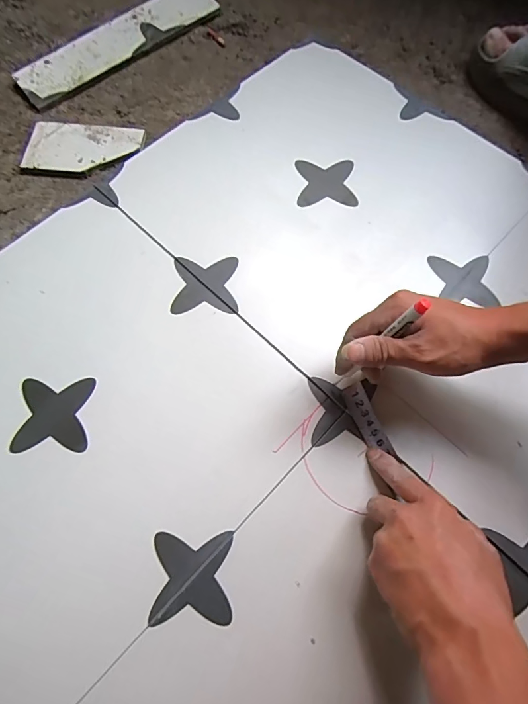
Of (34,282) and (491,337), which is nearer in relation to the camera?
(491,337)

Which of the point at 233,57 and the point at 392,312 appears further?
the point at 233,57

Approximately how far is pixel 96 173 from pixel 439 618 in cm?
56.8

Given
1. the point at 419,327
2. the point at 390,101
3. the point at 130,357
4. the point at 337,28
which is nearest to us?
the point at 419,327

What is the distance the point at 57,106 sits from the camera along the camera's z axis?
1.827ft

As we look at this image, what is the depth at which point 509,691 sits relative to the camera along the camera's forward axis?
0.208 meters

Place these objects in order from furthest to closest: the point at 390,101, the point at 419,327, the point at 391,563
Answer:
1. the point at 390,101
2. the point at 419,327
3. the point at 391,563

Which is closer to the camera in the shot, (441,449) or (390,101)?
(441,449)

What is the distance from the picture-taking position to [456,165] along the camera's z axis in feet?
1.727

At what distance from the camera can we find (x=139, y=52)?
575mm

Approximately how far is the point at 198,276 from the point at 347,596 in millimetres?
339

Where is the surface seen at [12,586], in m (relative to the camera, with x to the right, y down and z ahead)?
(-0.212, 0.197, 0.344)

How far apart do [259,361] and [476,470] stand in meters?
0.228

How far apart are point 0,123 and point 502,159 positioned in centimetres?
65.9

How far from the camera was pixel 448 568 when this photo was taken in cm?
26.3

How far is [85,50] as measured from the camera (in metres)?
0.576

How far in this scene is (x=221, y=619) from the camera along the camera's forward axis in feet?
1.103

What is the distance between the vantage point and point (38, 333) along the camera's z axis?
0.429 m

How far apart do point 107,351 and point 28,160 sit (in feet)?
0.941

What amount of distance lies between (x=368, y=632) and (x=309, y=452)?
0.150m

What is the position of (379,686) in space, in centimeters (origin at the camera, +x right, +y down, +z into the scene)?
(9.1, 26.3, 32.2)

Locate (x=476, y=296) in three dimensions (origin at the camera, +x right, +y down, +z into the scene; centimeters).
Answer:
(23.3, -6.1, 45.0)

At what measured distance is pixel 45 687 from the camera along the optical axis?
0.321 meters
